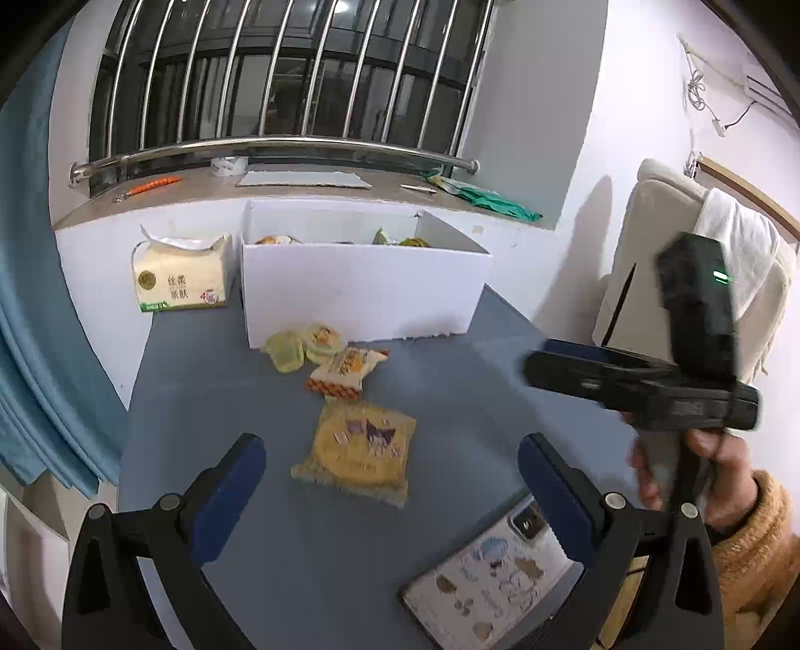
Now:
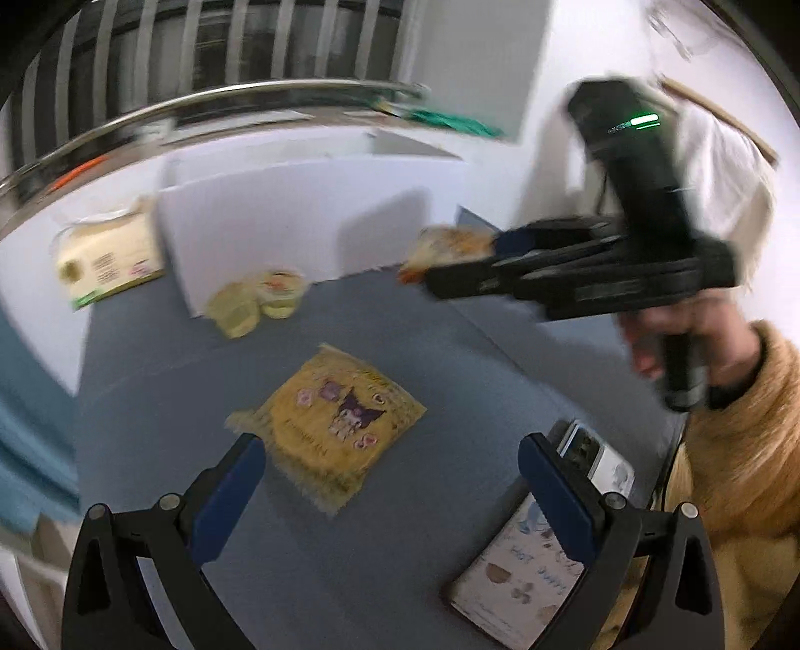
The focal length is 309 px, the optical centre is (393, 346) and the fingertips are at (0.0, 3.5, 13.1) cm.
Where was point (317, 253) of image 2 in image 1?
[357, 318]
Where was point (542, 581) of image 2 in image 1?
[482, 601]
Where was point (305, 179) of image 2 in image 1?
[357, 258]
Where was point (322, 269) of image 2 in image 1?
[359, 332]
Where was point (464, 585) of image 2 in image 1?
[416, 587]
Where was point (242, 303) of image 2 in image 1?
[293, 347]
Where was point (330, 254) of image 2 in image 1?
[368, 321]
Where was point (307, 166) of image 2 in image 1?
[360, 249]
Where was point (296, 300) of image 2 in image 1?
[334, 354]
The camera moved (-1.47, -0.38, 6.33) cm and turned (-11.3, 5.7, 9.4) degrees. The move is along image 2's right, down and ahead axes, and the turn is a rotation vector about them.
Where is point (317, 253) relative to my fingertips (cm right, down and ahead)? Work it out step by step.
Match in image 1: (357, 318)
Lens distortion: too large to triangulate
Depth ≈ 25.4 cm
Right of the camera ≈ -6.6 cm
Down from the camera ≈ -8.0 cm
Offset = (right, down, depth) - fingertips = (-6.6, -8.0, 25.4) - (0.0, 3.5, 13.1) = (-6.6, -11.5, 12.3) cm
Would closing now pinch that exact spot? no
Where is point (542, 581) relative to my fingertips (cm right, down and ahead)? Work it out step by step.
Match in image 1: (482, 601)
Lens distortion: noticeable, but triangulation still works here
With the camera's turn undone = (482, 601) rotated by (11.3, -5.7, -9.4) degrees = (471, 495)
Parallax in y = 495 - 581 = -86 px
Pixels from centre = 495 - 346 = 149 px
Depth = (focal length * move down - pixels from centre * move ahead) / parallax = (309 * (-0.38) - 149 * 6.33) / (-86) = (-117.42 - 943.17) / (-86) = -1060.59 / (-86) = 12.3 cm
Right of the camera ≈ 8.6 cm
Down from the camera ≈ 13.6 cm
Offset = (right, down, depth) - fingertips = (8.6, 13.6, 12.3) - (0.0, 3.5, 13.1) = (8.6, 10.1, -0.8) cm
Would closing now pinch that exact spot? no
